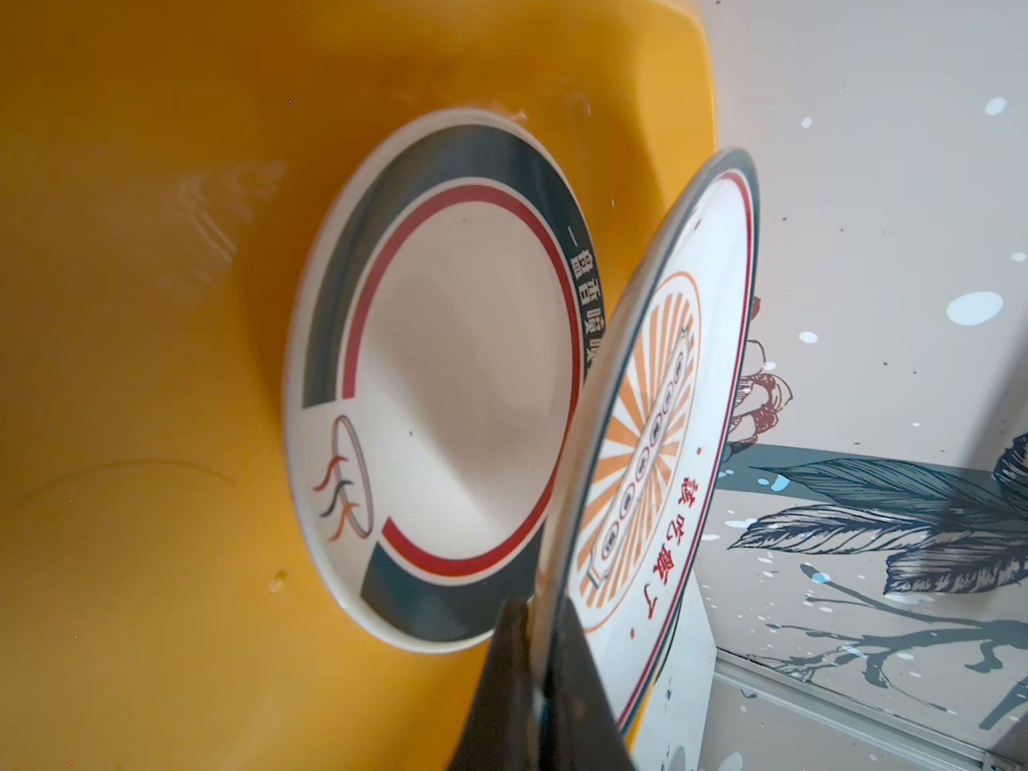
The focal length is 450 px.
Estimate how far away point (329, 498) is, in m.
0.12
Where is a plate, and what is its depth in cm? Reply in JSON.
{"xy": [440, 498], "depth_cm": 16.0}
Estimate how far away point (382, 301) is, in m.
0.13
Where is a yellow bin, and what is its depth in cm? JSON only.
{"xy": [61, 588], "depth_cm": 8.9}
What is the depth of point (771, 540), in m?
0.52
